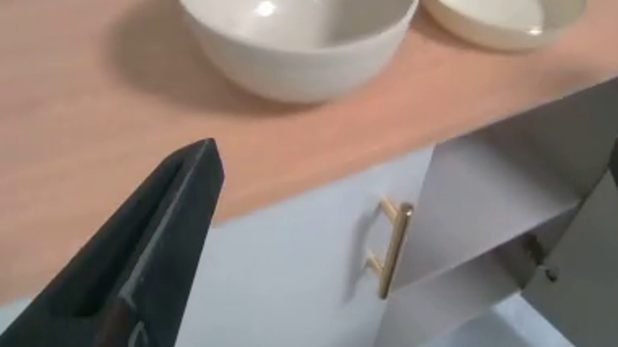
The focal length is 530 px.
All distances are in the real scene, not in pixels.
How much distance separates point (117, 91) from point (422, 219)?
503 millimetres

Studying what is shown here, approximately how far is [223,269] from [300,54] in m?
0.181

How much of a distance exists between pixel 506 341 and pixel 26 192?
3.231ft

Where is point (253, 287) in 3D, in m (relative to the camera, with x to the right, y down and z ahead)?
(-0.044, 0.094, 0.443)

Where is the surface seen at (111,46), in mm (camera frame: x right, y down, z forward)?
(-136, -88, 388)

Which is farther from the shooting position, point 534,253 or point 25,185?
point 534,253

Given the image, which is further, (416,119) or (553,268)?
(553,268)

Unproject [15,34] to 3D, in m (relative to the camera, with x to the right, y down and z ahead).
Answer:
(-0.199, -0.095, 0.389)

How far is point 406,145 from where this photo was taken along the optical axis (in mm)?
352

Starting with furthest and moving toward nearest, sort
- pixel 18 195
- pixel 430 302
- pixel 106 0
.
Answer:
pixel 430 302, pixel 106 0, pixel 18 195

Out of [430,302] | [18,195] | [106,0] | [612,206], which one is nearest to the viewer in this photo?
[18,195]

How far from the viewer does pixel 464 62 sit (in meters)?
0.403

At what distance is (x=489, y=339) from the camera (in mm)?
1050

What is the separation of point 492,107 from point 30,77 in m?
0.313

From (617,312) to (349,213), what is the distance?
648 millimetres

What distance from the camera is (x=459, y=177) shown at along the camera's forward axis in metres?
0.813

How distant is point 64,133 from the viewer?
34.1 cm

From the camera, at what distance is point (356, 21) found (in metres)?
0.388

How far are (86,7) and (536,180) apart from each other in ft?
2.217

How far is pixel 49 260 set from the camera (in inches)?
11.49

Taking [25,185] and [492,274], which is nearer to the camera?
[25,185]

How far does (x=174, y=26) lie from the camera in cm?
40.6

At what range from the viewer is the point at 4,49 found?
380mm
